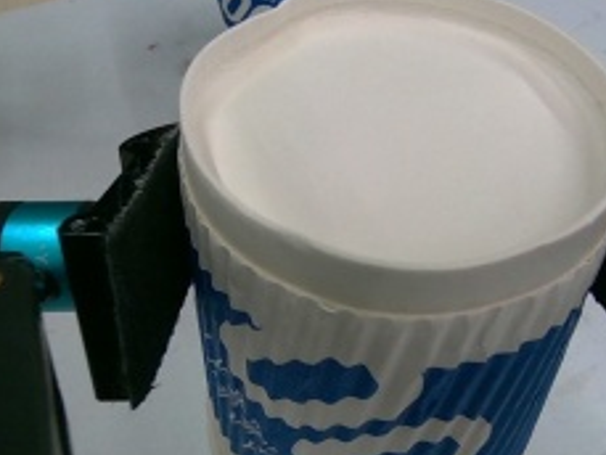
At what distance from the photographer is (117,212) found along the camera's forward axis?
0.077 meters

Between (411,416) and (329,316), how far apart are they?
0.81 inches

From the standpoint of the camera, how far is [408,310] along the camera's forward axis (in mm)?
64

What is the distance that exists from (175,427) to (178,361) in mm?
30

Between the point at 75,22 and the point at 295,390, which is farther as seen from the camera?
the point at 75,22

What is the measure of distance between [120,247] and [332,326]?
0.097 feet

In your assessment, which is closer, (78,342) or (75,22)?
(78,342)

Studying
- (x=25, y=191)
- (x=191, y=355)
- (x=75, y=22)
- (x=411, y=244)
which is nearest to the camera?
(x=411, y=244)

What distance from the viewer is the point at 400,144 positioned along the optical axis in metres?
0.076

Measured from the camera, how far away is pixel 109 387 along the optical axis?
82 mm

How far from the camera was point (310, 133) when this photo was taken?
77 mm

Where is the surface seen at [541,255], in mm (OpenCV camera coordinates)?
(27, 3, 63)

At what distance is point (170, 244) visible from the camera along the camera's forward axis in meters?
0.090

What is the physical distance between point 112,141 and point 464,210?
332 millimetres

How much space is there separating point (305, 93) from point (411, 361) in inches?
1.52

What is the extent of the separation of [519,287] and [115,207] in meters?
0.053

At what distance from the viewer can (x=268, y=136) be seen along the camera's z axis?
0.250 feet

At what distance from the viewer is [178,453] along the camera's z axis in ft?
0.756

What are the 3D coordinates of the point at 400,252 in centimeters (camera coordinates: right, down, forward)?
(1.1, 0.3, 6.7)

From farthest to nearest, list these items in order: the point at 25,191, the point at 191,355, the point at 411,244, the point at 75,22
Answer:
1. the point at 75,22
2. the point at 25,191
3. the point at 191,355
4. the point at 411,244

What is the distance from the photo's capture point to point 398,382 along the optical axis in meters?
0.072

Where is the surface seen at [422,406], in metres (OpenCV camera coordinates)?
(0.015, 0.023, 0.075)

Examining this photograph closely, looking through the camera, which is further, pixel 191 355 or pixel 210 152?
pixel 191 355
